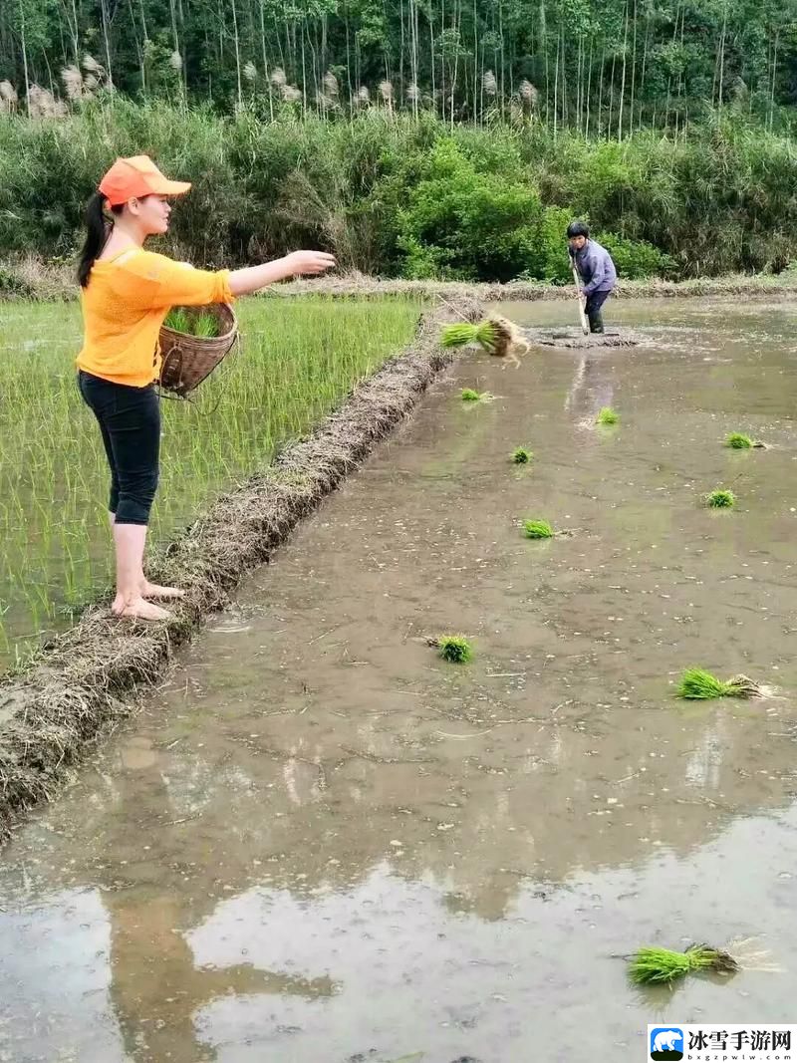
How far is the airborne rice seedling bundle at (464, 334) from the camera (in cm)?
625.4
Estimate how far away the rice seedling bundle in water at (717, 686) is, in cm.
340.6
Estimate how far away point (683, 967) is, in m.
2.17
